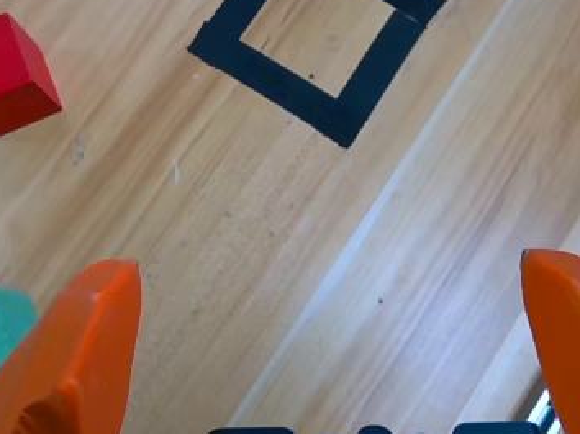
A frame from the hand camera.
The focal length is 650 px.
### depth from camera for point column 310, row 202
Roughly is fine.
Around 33 cm

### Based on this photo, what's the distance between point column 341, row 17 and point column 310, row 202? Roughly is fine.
Around 10 cm

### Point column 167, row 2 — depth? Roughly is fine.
Around 36 cm

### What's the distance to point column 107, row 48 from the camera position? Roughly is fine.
Around 35 cm

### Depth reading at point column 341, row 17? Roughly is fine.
Around 35 cm

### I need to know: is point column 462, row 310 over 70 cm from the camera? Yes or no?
No

